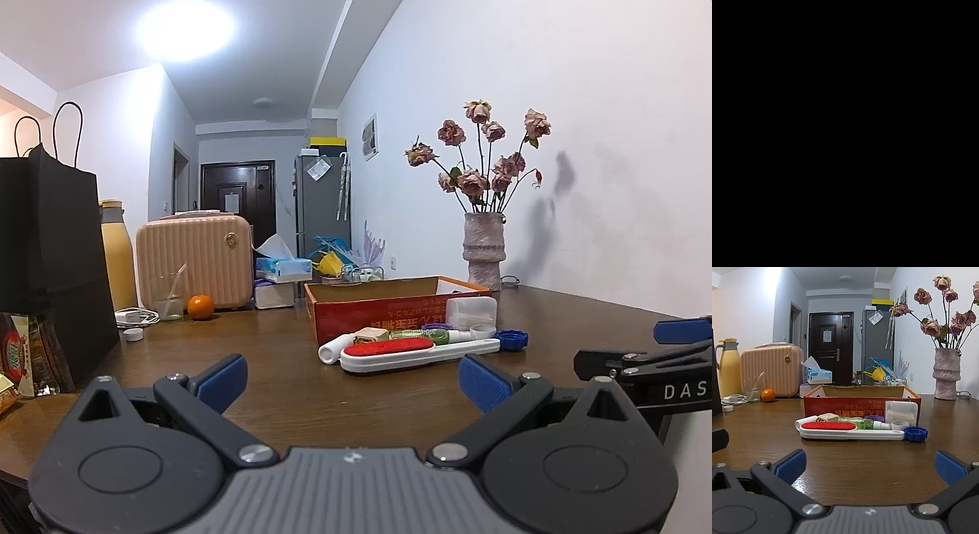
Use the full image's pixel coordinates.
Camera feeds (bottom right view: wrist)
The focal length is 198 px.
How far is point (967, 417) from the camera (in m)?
0.609
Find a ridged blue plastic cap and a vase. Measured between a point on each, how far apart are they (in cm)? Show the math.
Ridged blue plastic cap: at (916, 434), depth ≈ 41.8 cm
Vase: at (947, 374), depth ≈ 84.3 cm
Difference in the image plane ≈ 31.8 cm
Depth difference = 84.3 - 41.8 = 42.5 cm
Straight-line distance = √(difference in the image plane² + depth difference²) = √(31.8² + 42.5²) = 53.1 cm
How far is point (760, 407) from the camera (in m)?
0.669
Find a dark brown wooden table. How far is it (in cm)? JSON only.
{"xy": [964, 433], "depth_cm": 46.8}
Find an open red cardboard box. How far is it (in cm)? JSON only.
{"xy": [862, 403], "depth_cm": 53.4}
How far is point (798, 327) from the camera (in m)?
4.111
